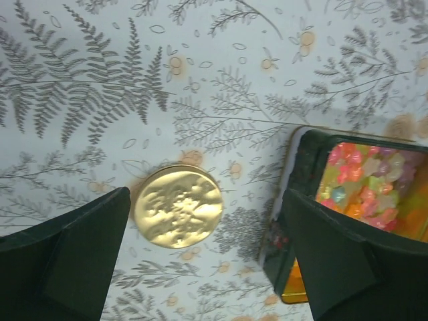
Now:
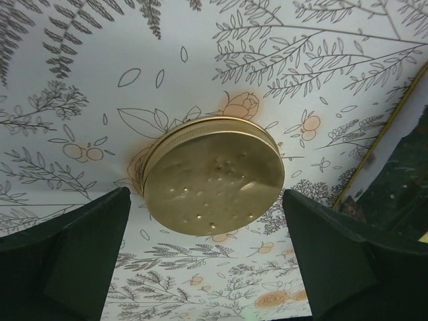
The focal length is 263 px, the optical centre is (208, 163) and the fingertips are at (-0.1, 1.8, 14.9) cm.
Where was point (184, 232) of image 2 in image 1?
[161, 245]
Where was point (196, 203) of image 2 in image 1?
[168, 221]
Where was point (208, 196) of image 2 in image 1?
[175, 216]
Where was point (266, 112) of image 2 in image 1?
[207, 162]
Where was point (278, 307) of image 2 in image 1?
out of view
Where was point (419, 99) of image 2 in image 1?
[292, 152]
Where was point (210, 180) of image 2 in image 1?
[175, 204]
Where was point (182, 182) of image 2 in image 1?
[158, 205]
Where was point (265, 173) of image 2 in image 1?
[210, 199]
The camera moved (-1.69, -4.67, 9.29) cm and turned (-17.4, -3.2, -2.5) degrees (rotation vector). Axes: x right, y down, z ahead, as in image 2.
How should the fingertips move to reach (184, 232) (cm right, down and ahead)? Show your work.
Match in image 1: (161, 245)
Lens distortion: small
With the camera's turn undone = (161, 245) rotated by (17.4, 3.2, 2.5) degrees = (176, 161)
Parallax in y = 161 - 232 = -71 px
Pixels from centre = 161 - 163 = -2 px
Depth = (focal length * move down - pixels from centre * move ahead) / parallax = (263 * (-4.67) - (-2) * 9.29) / (-71) = (-1228.21 - (-18.58)) / (-71) = -1209.63 / (-71) = 17.0 cm
Right of the camera = (x - centre x) * depth / focal length = (184 - 208) * 17.0 / 263 = -1.6 cm
Down from the camera = (y - centre y) * depth / focal length = (232 - 163) * 17.0 / 263 = 4.5 cm
Offset = (right, down, depth) - fingertips = (-1.6, 4.5, 17.0) - (-0.1, 1.8, 14.9) = (-1.5, 2.7, 2.1) cm
Would the fingertips close on that exact spot? no
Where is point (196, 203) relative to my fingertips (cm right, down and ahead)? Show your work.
Match in image 1: (168, 221)
Lens distortion: small
With the camera's turn undone = (168, 221) rotated by (17.4, 3.2, 2.5) degrees = (183, 139)
Parallax in y = 139 - 203 = -64 px
Pixels from centre = 139 - 163 = -24 px
Depth = (focal length * move down - pixels from centre * move ahead) / parallax = (263 * (-4.67) - (-24) * 9.29) / (-64) = (-1228.21 - (-222.96)) / (-64) = -1005.25 / (-64) = 15.7 cm
Right of the camera = (x - centre x) * depth / focal length = (196 - 208) * 15.7 / 263 = -0.7 cm
Down from the camera = (y - centre y) * depth / focal length = (203 - 163) * 15.7 / 263 = 2.4 cm
Offset = (right, down, depth) - fingertips = (-0.7, 2.4, 15.7) - (-0.1, 1.8, 14.9) = (-0.6, 0.6, 0.8) cm
Would the fingertips close on that exact spot? maybe
